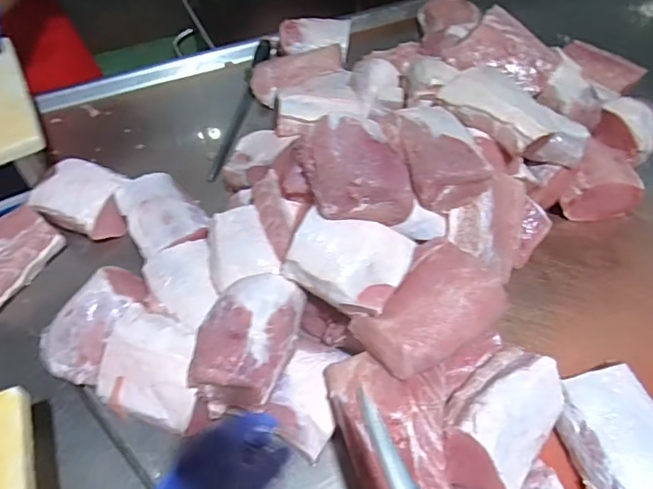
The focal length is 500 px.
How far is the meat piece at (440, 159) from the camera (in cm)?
70.7
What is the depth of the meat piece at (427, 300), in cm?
60.9
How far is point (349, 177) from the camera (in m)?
0.63
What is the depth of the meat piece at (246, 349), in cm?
63.6
